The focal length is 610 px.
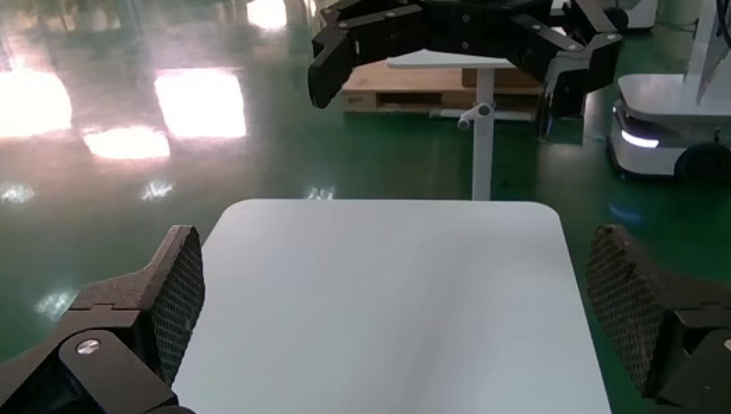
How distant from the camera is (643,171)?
6.530 ft

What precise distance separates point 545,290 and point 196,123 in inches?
91.18

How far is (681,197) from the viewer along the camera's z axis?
196.6 cm

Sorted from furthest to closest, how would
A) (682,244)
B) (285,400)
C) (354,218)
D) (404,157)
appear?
(404,157) > (682,244) > (354,218) > (285,400)

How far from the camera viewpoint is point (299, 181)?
237.5 centimetres

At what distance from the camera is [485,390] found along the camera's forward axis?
65.7cm

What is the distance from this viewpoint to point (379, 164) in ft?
8.179

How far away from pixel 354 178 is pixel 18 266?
121.4 centimetres

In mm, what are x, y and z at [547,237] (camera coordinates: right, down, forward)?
(268, 45, 908)

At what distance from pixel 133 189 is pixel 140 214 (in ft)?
0.643

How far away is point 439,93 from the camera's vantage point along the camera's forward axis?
106.69 inches

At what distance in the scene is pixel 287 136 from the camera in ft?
8.884

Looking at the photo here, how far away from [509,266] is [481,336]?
5.92 inches

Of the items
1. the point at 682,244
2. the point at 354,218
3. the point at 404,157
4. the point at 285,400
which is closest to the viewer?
the point at 285,400

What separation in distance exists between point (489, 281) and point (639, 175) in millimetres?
1453

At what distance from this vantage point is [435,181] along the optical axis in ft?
7.805

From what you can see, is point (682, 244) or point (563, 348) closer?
point (563, 348)

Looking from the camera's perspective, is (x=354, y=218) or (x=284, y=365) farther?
(x=354, y=218)

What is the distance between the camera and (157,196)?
2.282 metres

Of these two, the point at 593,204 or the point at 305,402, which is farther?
the point at 593,204

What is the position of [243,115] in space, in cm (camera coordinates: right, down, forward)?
(-58.4, -43.7, 289.9)

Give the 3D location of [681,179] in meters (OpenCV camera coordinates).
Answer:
(1.041, -0.089, 2.032)

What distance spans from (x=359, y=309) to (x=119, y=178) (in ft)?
6.295
